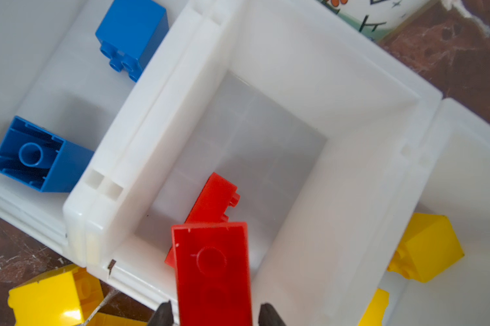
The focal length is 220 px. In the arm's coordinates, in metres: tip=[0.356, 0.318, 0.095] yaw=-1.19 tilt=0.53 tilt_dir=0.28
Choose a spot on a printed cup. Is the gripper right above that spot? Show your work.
Printed cup: at (357, 8)
Spot straight below the gripper: (210, 312)
Offset right in the picture ≈ 0.106 m
Offset up in the picture ≈ 0.170 m
Picture right, in the arm's axes = (cos(yaw), sin(yaw)) = (cos(-1.19), sin(-1.19)) = (0.372, -0.928)
Picture up, in the arm's axes = (-sin(yaw), cos(yaw)) = (0.928, 0.372)
Move = offset right * picture right + offset up * picture up = 0.106 * (0.372, -0.928) + 0.170 * (0.928, 0.372) = (0.197, -0.035) m
Target = tip + move = (0.356, 0.318) + (0.197, -0.035) = (0.553, 0.283) m
Distance to move = sqrt(0.197^2 + (-0.035)^2) = 0.200 m
Lined up (within 0.02 m)? 0.200 >= 0.02, so no
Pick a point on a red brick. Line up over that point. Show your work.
Red brick: at (213, 278)
Spot straight below the gripper: (210, 312)
Offset right in the picture ≈ 0.001 m
Offset up in the picture ≈ 0.015 m
Picture right, in the arm's axes = (cos(yaw), sin(yaw)) = (cos(-1.19), sin(-1.19)) = (0.372, -0.928)
Picture up, in the arm's axes = (-sin(yaw), cos(yaw)) = (0.928, 0.372)
Move = offset right * picture right + offset up * picture up = 0.001 * (0.372, -0.928) + 0.015 * (0.928, 0.372) = (0.014, 0.005) m
Target = tip + move = (0.356, 0.318) + (0.014, 0.005) = (0.370, 0.323) m
Distance to move = sqrt(0.014^2 + 0.005^2) = 0.015 m
Lined up to begin with (within 0.02 m)? 0.015 < 0.02, so yes
